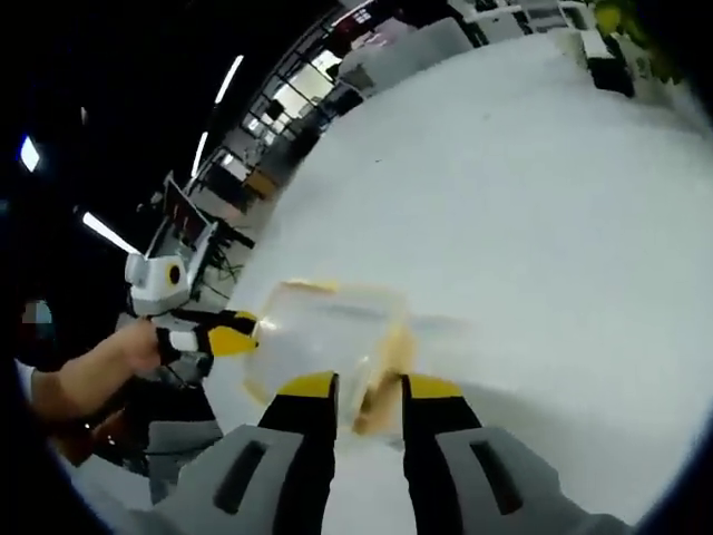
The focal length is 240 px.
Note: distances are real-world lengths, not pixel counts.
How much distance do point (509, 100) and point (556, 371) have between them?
37.8cm

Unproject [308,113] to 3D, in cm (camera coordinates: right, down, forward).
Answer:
(-129.0, -350.7, 426.5)

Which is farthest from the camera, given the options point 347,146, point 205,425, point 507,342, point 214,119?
point 214,119

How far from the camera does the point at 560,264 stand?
0.441 ft

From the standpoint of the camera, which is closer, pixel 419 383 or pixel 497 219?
pixel 419 383

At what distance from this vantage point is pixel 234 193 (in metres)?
4.711

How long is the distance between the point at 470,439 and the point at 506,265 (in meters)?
0.154

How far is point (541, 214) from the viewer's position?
0.528 ft

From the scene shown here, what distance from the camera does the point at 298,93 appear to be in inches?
157.71

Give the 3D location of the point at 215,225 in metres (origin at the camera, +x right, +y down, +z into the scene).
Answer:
(-0.477, -0.145, 0.628)

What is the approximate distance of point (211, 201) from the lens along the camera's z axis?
4.540 meters

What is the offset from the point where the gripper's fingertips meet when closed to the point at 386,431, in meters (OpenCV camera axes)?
(0.005, 0.078, 0.035)

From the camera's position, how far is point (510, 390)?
0.123 m

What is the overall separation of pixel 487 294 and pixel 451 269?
0.044 metres

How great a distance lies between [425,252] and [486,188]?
0.097m

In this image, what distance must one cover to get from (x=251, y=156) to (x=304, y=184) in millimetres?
5499

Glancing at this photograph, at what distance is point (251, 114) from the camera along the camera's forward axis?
421.8 cm

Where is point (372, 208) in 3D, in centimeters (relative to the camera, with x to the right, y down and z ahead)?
(0.9, -9.1, 33.7)

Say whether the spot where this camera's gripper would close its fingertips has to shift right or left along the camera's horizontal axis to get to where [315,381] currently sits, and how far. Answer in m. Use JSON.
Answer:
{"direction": "left", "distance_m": 0.034}

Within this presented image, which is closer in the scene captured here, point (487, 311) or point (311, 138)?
point (487, 311)

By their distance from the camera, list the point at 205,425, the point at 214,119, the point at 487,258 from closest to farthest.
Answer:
the point at 487,258
the point at 205,425
the point at 214,119

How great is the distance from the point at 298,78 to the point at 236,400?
5.833 meters

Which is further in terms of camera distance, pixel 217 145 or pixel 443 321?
pixel 217 145

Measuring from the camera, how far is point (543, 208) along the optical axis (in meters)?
0.162

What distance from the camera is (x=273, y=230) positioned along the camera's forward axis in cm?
64.2

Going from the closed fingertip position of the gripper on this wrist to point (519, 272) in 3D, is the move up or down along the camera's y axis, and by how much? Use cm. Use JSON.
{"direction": "up", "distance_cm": 5.4}

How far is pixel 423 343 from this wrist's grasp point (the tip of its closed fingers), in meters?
0.070
